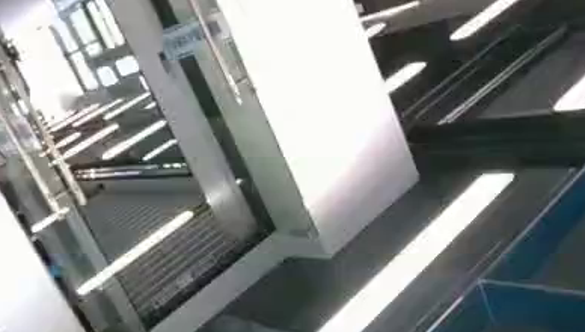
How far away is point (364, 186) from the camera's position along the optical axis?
399.5cm

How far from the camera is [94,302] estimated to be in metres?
3.421

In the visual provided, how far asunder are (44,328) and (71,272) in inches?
13.13

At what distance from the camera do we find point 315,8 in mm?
3768

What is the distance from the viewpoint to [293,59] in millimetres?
3632

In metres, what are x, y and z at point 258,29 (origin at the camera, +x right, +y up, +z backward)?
(-0.189, 0.712, -3.474)

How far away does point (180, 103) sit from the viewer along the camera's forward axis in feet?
13.681

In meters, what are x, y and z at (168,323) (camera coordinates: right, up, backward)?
(-0.651, -0.820, -3.297)

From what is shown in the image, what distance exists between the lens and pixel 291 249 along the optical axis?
12.889 feet

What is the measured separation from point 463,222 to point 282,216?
1.078 metres

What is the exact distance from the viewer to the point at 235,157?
162.74 inches

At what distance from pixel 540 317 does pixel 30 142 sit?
219.3 cm

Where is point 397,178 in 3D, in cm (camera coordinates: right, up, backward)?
(64.5, -8.7, -420.5)

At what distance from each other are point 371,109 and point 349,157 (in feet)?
1.183

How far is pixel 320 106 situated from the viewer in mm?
3762

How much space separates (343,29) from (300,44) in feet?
1.185

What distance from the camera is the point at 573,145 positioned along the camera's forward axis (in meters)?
4.047
